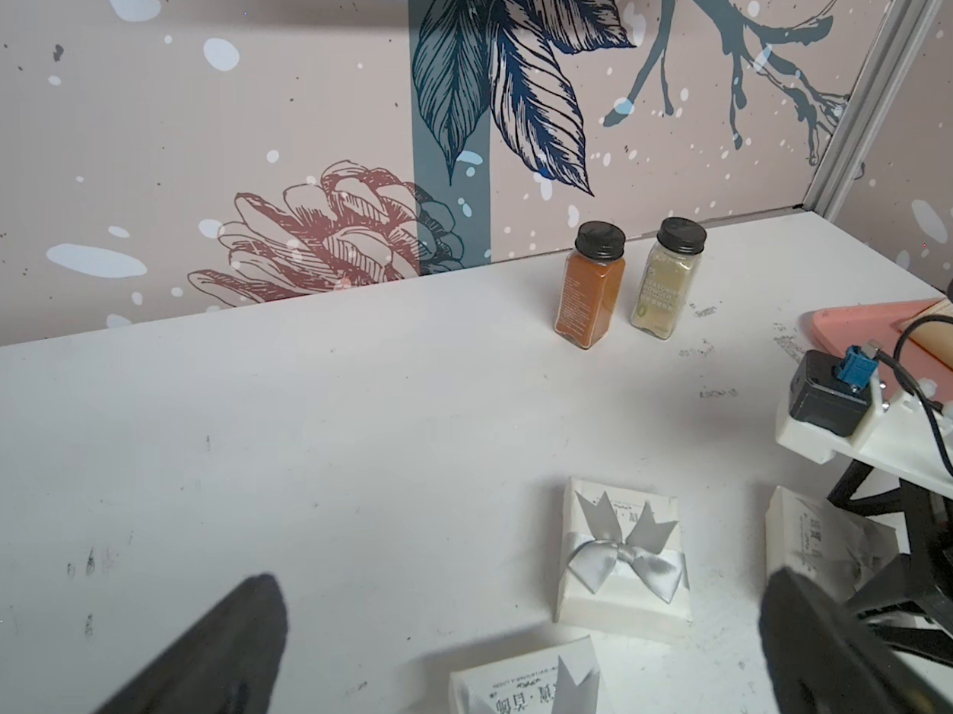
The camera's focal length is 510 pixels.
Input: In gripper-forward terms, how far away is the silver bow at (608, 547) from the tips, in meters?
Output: 0.145 meters ahead.
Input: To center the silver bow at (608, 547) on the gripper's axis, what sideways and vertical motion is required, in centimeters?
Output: It's 5.1 centimeters to the right and 16.4 centimeters down.
